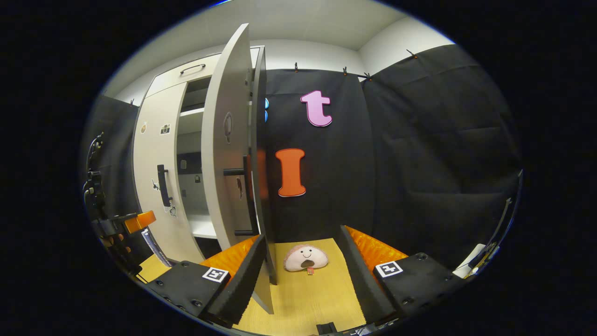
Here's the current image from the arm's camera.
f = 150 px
the small plush toy at 305,257 depth value (centimeters):
50.0
distant one of the point at 345,64, the point at 416,188:
point at 345,64
distance between the point at 197,81 and the point at 422,138 (centimeters):
105.0
further back: the point at 422,138 or the point at 356,79:
point at 356,79
